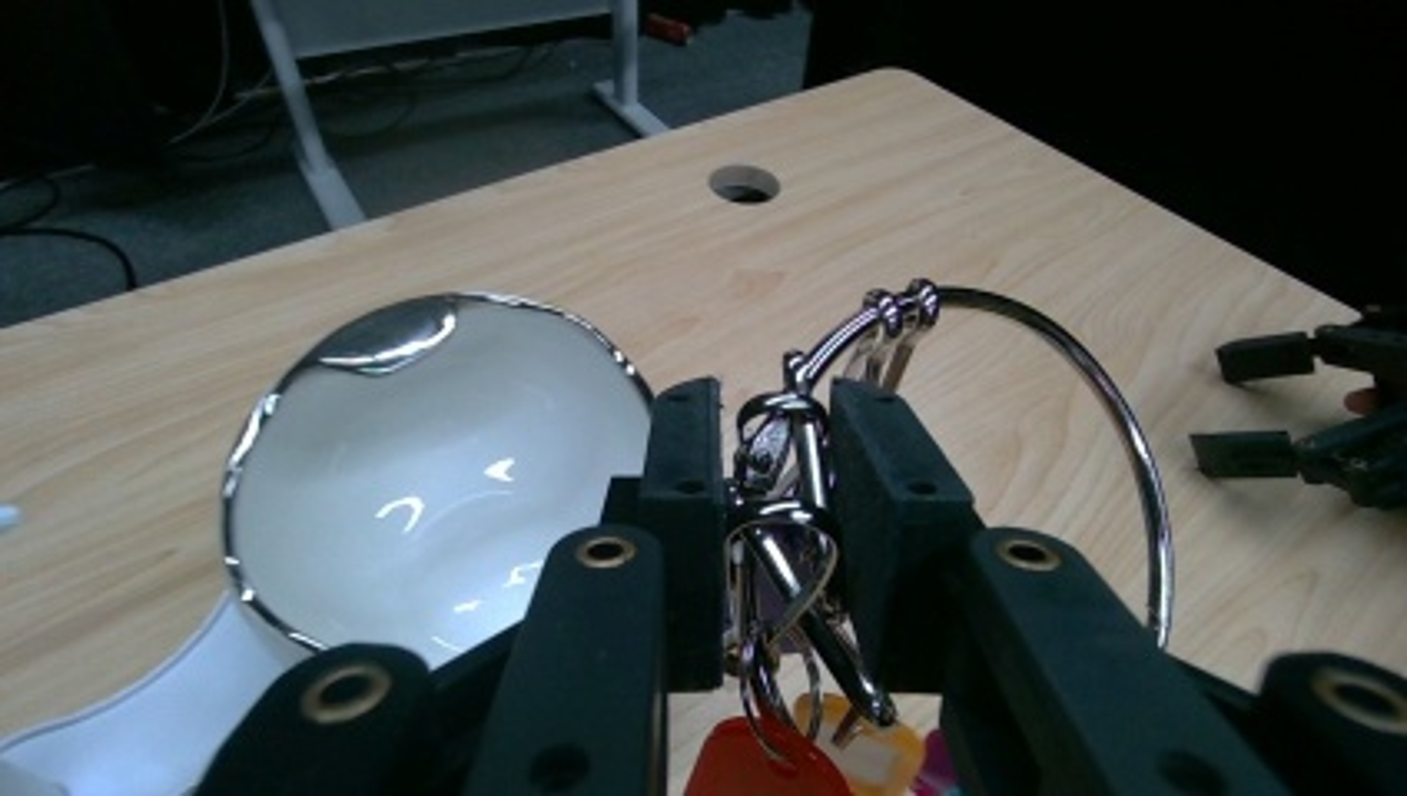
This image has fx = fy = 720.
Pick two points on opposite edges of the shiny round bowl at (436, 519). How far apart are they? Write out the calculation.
Physical span ≈ 12.4 cm
Opposite edges: (288, 635), (554, 308)
Span in the image = √((554 − 288)² + (635 − 308)²) = 422 px
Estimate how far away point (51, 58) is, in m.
1.184
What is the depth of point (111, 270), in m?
1.306
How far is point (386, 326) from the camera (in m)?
0.214
